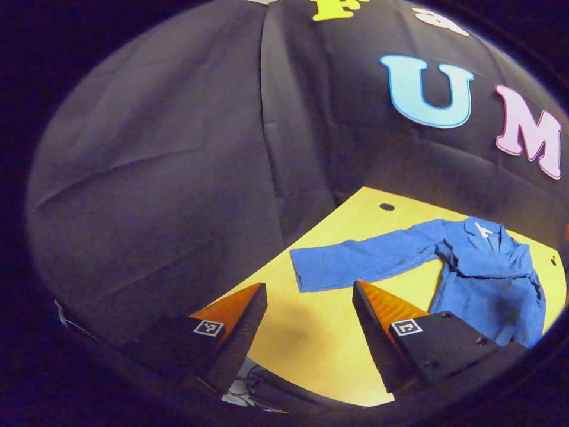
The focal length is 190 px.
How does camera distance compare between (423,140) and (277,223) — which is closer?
(423,140)

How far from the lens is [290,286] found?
313 mm

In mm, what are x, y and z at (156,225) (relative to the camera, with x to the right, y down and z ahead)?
(-373, 35, 454)

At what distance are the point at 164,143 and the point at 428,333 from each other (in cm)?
61.4

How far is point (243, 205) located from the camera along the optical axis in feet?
2.092

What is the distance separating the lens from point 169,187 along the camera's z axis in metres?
0.461

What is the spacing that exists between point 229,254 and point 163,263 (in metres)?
0.243

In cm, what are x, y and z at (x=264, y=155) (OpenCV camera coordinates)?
(-7.4, -23.3, 63.9)

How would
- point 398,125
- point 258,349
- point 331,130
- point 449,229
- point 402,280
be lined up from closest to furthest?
point 258,349
point 402,280
point 449,229
point 398,125
point 331,130

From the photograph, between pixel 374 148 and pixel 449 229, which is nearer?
pixel 449 229

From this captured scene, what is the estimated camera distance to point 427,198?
0.546 metres

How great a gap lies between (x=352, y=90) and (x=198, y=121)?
537mm

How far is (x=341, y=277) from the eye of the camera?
0.318 m

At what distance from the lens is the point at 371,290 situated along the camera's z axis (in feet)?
0.381

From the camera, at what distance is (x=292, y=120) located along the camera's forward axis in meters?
0.648

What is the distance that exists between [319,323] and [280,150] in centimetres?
62.7

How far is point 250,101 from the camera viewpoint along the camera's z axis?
53.9 cm

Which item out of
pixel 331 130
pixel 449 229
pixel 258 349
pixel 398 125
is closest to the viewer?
pixel 258 349

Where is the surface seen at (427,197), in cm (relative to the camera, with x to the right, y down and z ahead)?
(51.6, -7.1, 54.7)

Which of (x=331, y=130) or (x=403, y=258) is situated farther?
(x=331, y=130)

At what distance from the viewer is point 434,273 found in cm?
27.7

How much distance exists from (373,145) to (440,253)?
1.578 ft

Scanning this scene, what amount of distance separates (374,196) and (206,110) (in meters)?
0.649
